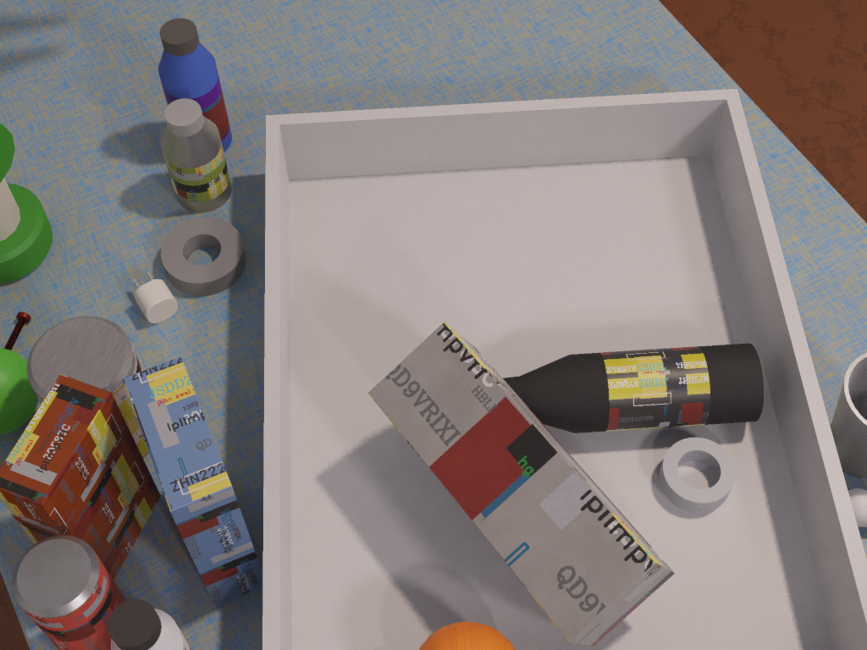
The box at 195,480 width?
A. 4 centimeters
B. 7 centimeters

A

